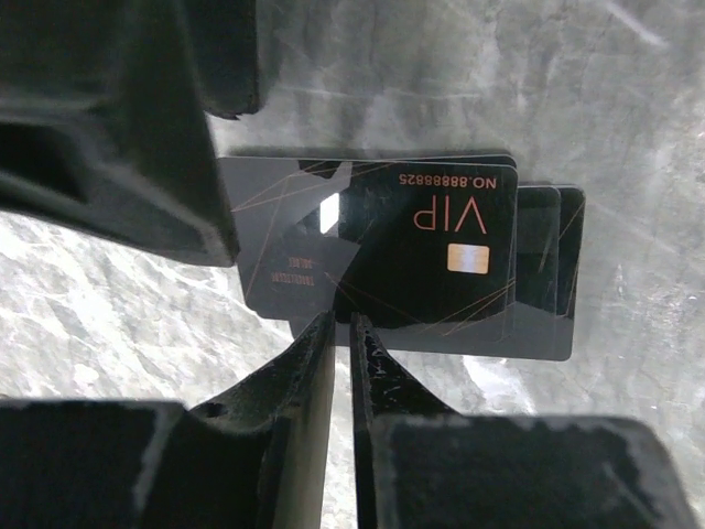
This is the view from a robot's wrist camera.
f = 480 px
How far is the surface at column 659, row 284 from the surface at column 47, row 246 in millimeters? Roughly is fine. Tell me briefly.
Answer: Looks like 214mm.
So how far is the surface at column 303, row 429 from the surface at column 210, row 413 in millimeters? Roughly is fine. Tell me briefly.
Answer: Somewhere around 15mm.
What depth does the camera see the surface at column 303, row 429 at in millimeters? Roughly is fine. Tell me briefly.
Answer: Maybe 78mm.
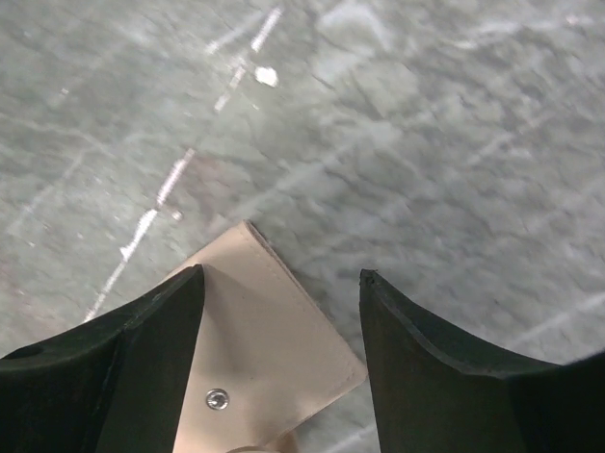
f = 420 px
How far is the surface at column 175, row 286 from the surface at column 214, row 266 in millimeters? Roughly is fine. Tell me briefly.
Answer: Looks like 34mm.
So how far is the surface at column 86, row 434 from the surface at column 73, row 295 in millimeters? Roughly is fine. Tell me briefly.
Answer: Somewhere around 113mm.
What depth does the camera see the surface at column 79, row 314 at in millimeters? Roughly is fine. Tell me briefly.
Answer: Maybe 166mm.
